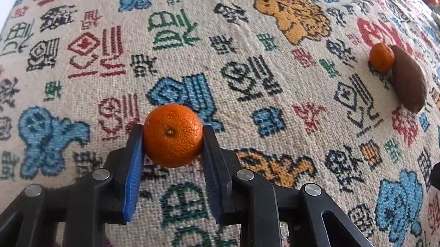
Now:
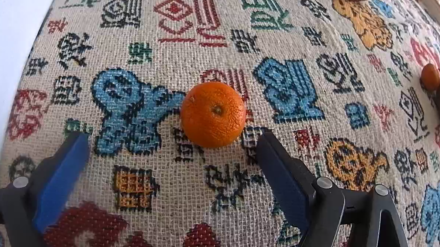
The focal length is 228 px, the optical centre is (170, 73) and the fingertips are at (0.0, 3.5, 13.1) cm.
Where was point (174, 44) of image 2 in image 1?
[79, 78]
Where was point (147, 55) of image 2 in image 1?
[58, 91]
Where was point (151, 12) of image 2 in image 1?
[65, 51]
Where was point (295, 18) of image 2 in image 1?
[203, 30]
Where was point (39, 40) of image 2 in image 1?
out of view
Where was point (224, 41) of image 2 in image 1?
[124, 69]
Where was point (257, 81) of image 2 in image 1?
[149, 103]
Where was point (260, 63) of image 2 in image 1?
[155, 85]
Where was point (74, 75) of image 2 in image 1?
[7, 115]
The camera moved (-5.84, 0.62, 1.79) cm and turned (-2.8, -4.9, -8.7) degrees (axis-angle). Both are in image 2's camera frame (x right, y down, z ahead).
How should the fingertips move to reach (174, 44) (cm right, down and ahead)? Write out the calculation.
In image 1: (79, 78)
Lens distortion: too large to triangulate
Depth by eye: about 15.7 cm
Right of the camera = (x - centre x) * depth / focal length = (174 - 170) * 15.7 / 228 = 0.3 cm
Down from the camera = (y - centre y) * depth / focal length = (44 - 73) * 15.7 / 228 = -2.0 cm
Offset = (right, down, depth) - fingertips = (0.3, -2.0, 15.7) - (0.0, 3.5, 13.1) = (0.3, -5.5, 2.6) cm
If I closed now, would that point be between the fingertips? no
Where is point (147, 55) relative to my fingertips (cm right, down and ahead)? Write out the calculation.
In image 1: (58, 91)
Lens distortion: too large to triangulate
Depth by eye: about 15.1 cm
Right of the camera = (x - centre x) * depth / focal length = (147 - 170) * 15.1 / 228 = -1.5 cm
Down from the camera = (y - centre y) * depth / focal length = (55 - 73) * 15.1 / 228 = -1.2 cm
Offset = (right, down, depth) - fingertips = (-1.5, -1.2, 15.1) - (0.0, 3.5, 13.1) = (-1.5, -4.7, 2.0) cm
If I closed now, would that point be between the fingertips? no
